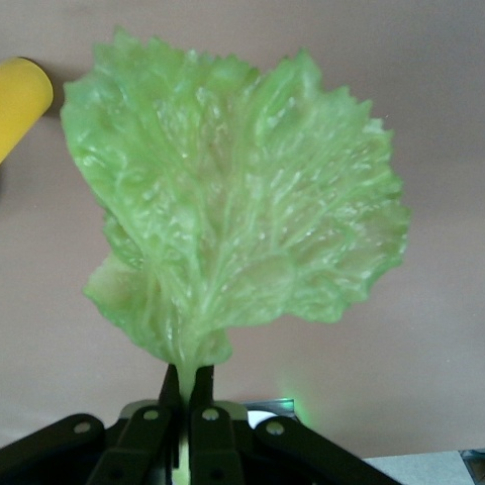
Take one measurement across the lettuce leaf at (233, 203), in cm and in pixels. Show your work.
Physical size: about 10.0 cm
Edge pixels: (105, 220), (400, 181)
Apparent size = sqrt((400 - 105)^2 + (220 - 181)^2) = 298 px
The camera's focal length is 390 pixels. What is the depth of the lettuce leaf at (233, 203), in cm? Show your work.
Depth = focal length * physical size / apparent size = 390 * 10.0 / 298 = 13.1 cm
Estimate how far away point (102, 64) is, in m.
0.130
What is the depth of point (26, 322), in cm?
52.4
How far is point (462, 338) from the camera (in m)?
0.578
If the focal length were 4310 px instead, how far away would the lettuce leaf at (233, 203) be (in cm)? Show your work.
Depth = focal length * physical size / apparent size = 4310 * 10.0 / 298 = 144.6 cm
